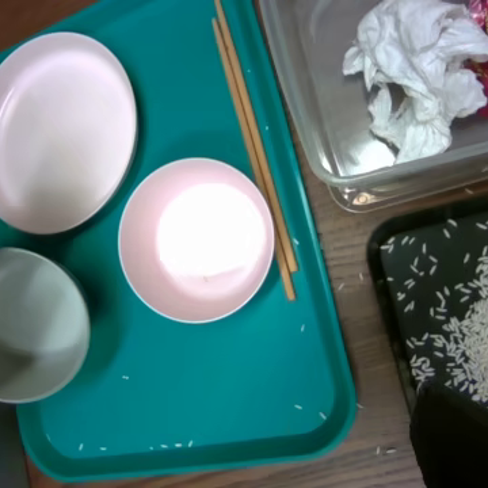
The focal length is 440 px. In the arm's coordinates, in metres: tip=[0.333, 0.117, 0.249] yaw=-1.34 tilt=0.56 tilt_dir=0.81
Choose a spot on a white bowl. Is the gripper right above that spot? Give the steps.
White bowl: pixel (11, 343)
Going straight down, the gripper lands at: (309, 299)
Gap right in the picture: about -0.264 m
Gap up in the picture: about -0.048 m
Picture right, in the arm's axes = (cos(yaw), sin(yaw)) = (cos(-1.34), sin(-1.34)) = (0.229, -0.973)
Picture up, in the arm's axes = (-sin(yaw), cos(yaw)) = (0.973, 0.229)
Move = gap right * picture right + gap up * picture up = -0.264 * (0.229, -0.973) + (-0.048) * (0.973, 0.229) = (-0.107, 0.246) m
Goal = tip + move = (0.333, 0.117) + (-0.107, 0.246) = (0.226, 0.363) m
Length of the move = sqrt((-0.107)^2 + 0.246^2) = 0.268 m
Lined up (within 0.02 m)? 0.268 >= 0.02, so no
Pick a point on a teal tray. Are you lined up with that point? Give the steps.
Teal tray: pixel (235, 399)
Going straight down, the gripper lands at: (309, 299)
Gap right in the picture: about -0.058 m
Gap up in the picture: about -0.082 m
Picture right, in the arm's axes = (cos(yaw), sin(yaw)) = (cos(-1.34), sin(-1.34)) = (0.229, -0.973)
Picture up, in the arm's axes = (-sin(yaw), cos(yaw)) = (0.973, 0.229)
Move = gap right * picture right + gap up * picture up = -0.058 * (0.229, -0.973) + (-0.082) * (0.973, 0.229) = (-0.093, 0.038) m
Goal = tip + move = (0.333, 0.117) + (-0.093, 0.038) = (0.240, 0.155) m
Length of the move = sqrt((-0.093)^2 + 0.038^2) = 0.100 m
Lined up (within 0.02 m)? 0.100 >= 0.02, so no
